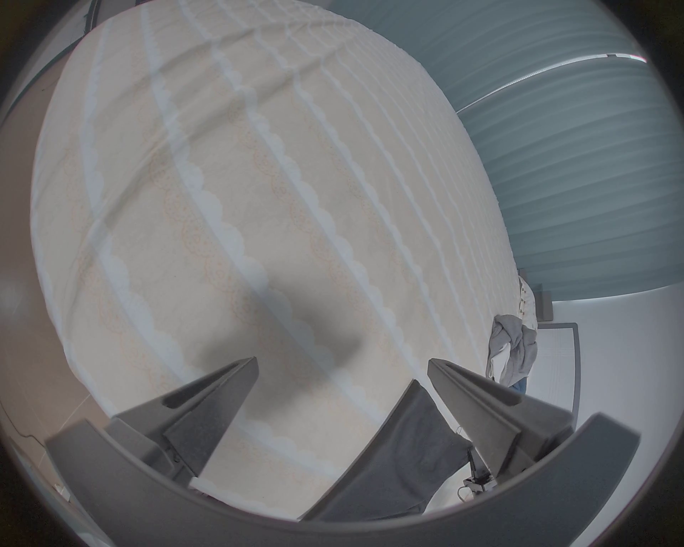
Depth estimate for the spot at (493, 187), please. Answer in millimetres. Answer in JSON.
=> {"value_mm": 1044}
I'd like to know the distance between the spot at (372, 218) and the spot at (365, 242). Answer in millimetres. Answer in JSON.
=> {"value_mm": 32}
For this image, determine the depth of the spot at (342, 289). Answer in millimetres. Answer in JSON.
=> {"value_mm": 163}
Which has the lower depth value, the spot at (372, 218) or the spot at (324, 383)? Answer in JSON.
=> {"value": "spot at (324, 383)"}
